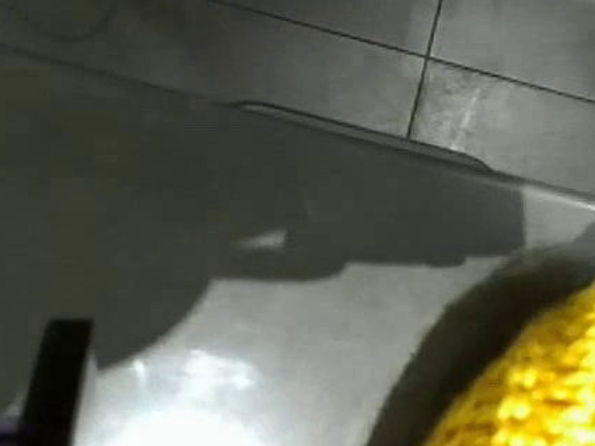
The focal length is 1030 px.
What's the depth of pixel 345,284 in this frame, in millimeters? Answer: 217 mm
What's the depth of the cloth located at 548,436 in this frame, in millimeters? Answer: 194 mm
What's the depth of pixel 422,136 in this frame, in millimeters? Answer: 1211 mm
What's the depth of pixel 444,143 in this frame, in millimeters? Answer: 1218 mm
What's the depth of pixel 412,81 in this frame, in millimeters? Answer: 1206 mm
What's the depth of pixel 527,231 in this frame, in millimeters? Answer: 227 mm
